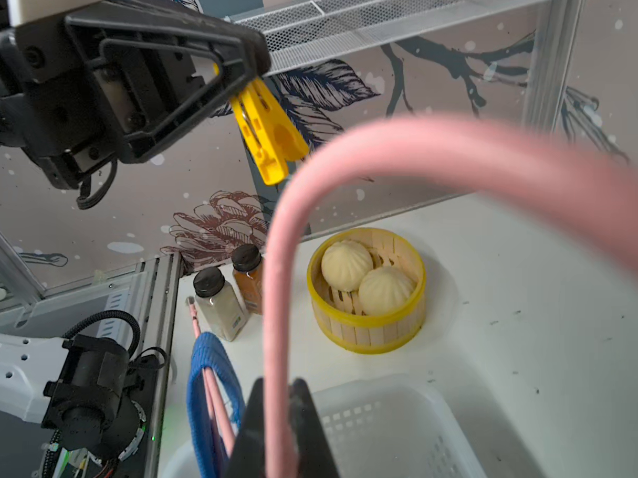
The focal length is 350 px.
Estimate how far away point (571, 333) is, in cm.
43.5
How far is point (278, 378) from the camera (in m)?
0.07
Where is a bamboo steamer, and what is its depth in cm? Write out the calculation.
Position in the image: (375, 333)
Edge pixels: (367, 227), (367, 353)
Size in pixels = 353 - 227 = 126 px
Actual size ≈ 17.5 cm
Distance = focal length * actual size / size in pixels = 350 * 17.5 / 126 = 48.6 cm
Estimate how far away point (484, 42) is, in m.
0.59
